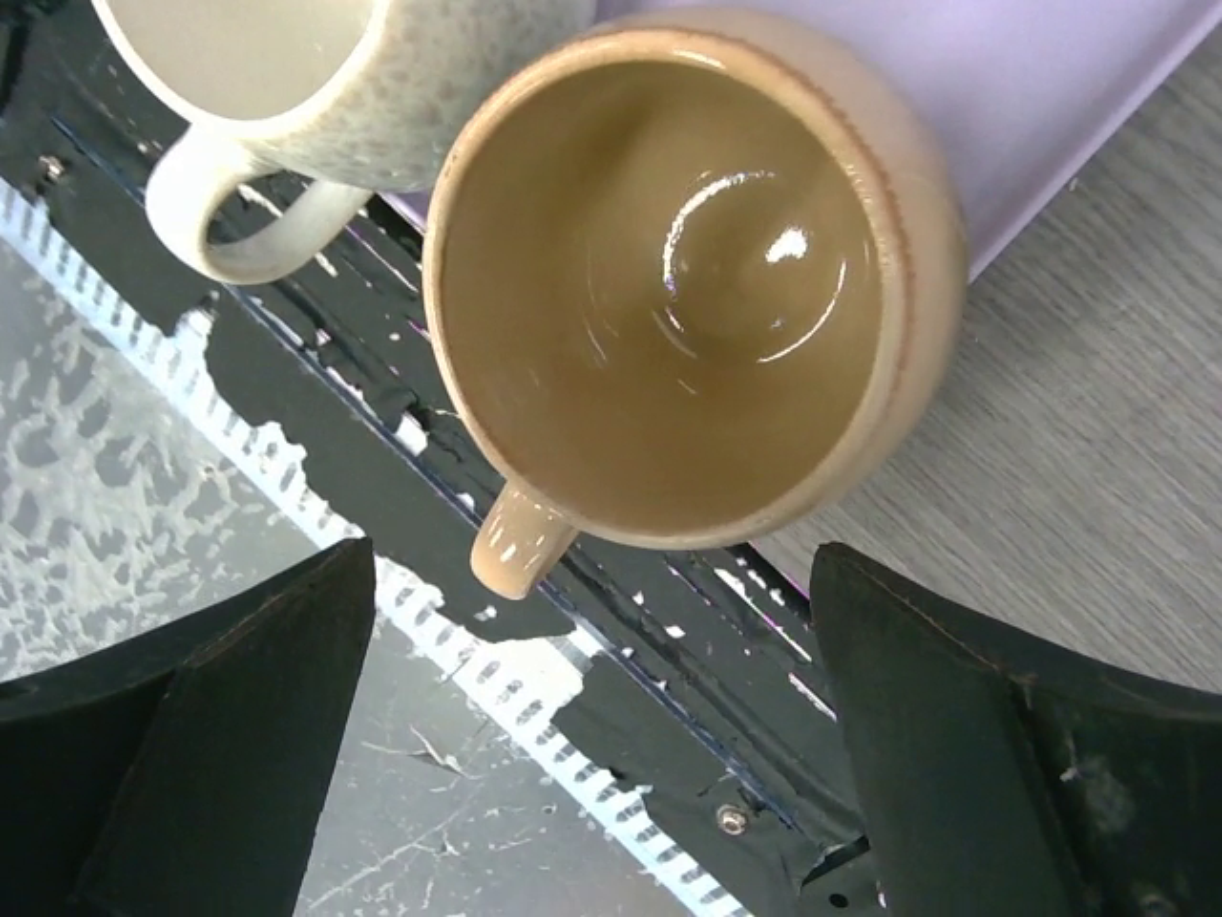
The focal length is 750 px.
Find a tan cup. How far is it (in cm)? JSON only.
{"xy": [697, 253], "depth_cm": 18.7}
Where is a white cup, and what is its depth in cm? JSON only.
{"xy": [350, 94], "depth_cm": 13.6}
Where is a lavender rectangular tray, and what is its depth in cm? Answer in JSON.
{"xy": [1024, 85], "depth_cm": 16.5}
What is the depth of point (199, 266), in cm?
18.1
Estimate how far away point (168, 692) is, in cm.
8.0
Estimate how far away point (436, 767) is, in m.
0.319
